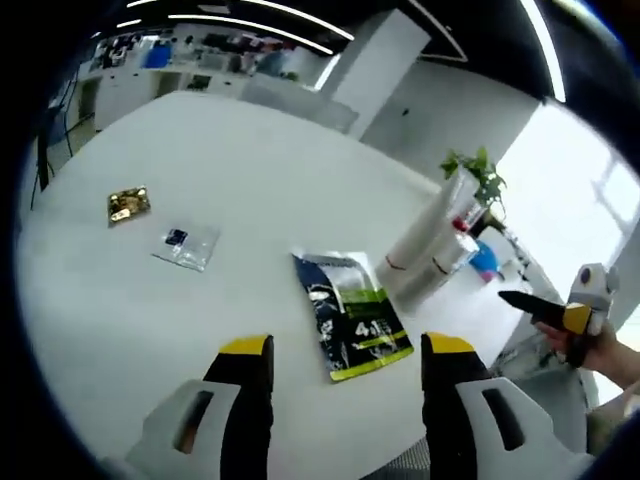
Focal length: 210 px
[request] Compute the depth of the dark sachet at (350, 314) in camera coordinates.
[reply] 22.0 cm, roughly.
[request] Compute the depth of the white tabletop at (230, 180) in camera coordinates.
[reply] 28.6 cm, roughly.
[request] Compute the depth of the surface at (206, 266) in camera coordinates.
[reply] 17.6 cm, roughly.
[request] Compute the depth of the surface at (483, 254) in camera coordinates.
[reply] 54.6 cm, roughly.
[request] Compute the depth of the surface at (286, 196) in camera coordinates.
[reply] 33.0 cm, roughly.
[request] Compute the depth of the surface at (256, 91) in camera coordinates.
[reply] 80.7 cm, roughly.
